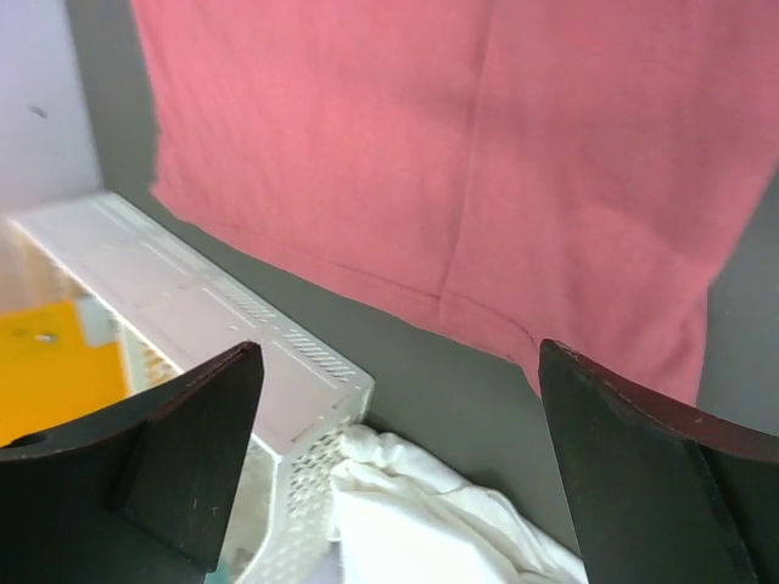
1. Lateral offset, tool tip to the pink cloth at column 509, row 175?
Just about 4.8 cm to the right.
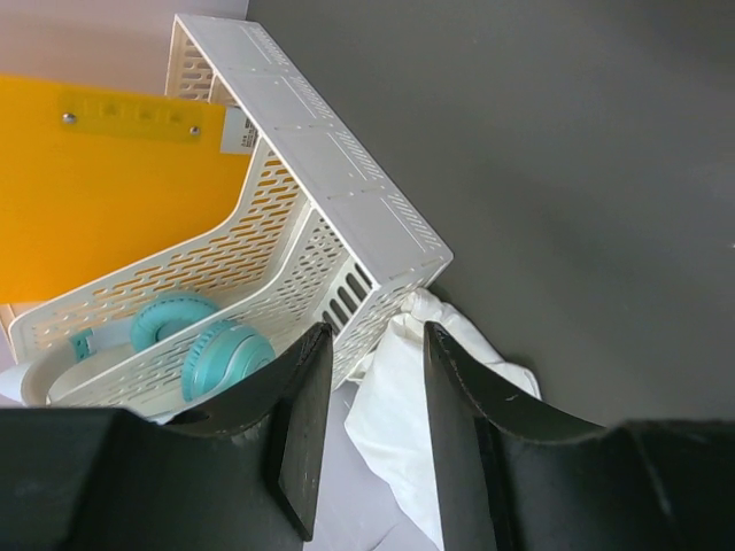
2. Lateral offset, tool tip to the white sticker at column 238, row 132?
Just about 12.0 cm to the left.
